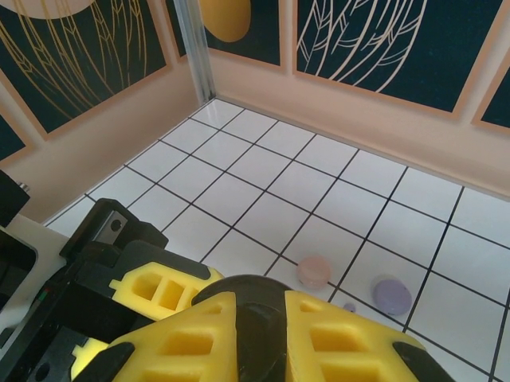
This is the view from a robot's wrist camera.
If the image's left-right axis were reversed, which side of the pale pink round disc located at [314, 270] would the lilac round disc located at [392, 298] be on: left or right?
left

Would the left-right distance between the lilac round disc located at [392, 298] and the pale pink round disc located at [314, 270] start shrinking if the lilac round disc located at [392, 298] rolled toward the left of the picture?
yes

